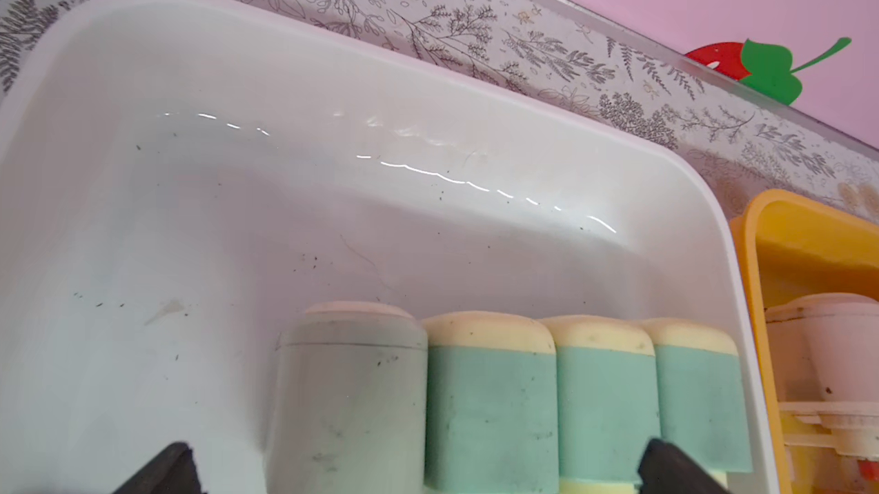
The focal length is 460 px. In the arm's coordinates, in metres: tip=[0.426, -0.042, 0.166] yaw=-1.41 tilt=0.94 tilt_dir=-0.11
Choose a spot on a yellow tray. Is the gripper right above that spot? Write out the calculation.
Yellow tray: at (809, 248)
Spot straight below the gripper: (356, 442)
Error right in the image ≈ 0.350 m
Error up in the image ≈ 0.115 m
Image right, in the arm's axes = (cos(yaw), sin(yaw)) = (cos(-1.41), sin(-1.41)) = (0.160, -0.987)
Image up, in the arm's axes = (-sin(yaw), cos(yaw)) = (0.987, 0.160)
Move = error right × image right + error up × image up = 0.350 × (0.160, -0.987) + 0.115 × (0.987, 0.160) = (0.170, -0.327) m
Goal = tip + move = (0.426, -0.042) + (0.170, -0.327) = (0.596, -0.369) m
Length of the move = √(0.170² + (-0.327)²) = 0.369 m
Lined up (within 0.02 m)? 0.369 ≥ 0.02, so no
